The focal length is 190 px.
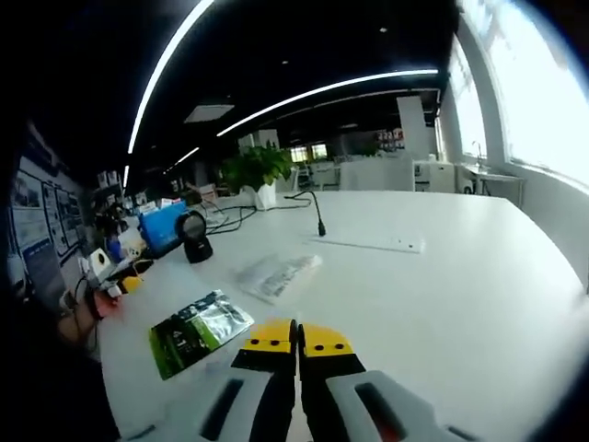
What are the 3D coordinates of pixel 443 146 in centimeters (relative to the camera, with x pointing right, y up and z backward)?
(383.3, 226.0, -414.3)

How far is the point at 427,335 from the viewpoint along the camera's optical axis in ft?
0.566

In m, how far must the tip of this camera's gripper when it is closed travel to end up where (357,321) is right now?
0.131

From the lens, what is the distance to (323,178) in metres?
4.602

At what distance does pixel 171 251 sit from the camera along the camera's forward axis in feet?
1.893

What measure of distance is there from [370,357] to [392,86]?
520.9 centimetres

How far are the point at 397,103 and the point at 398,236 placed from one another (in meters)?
5.519

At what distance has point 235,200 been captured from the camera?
1.411 metres

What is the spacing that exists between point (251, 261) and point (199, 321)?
0.206 meters

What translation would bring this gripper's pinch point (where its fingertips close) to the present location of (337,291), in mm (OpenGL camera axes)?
(37, -45, -166)

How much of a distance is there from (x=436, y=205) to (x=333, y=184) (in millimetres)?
4091

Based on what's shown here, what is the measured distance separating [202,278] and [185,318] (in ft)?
0.485

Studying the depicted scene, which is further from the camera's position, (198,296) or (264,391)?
(198,296)

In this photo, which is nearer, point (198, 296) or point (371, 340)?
point (371, 340)

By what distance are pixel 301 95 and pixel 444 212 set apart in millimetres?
4205

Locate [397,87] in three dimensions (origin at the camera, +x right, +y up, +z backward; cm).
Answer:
(221.6, 341.0, -348.2)

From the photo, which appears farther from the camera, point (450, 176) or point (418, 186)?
point (418, 186)

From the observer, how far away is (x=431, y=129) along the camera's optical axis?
4.288 m

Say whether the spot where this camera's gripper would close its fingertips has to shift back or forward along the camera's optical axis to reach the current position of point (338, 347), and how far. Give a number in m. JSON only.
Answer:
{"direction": "back", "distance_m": 0.052}

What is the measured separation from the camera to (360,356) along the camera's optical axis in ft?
0.572

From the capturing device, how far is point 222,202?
1.446 meters

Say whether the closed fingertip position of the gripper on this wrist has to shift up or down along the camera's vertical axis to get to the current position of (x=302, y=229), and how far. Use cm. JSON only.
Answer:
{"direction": "up", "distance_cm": 4.8}

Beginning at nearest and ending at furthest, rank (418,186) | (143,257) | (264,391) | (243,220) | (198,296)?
(264,391) < (198,296) < (143,257) < (243,220) < (418,186)

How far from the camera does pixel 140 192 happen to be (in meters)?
4.249

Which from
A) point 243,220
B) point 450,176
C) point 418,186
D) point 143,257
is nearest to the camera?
point 143,257

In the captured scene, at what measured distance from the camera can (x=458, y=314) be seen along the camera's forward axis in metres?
0.181

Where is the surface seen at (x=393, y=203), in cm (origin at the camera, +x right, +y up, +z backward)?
(33.3, 9.3, -69.3)
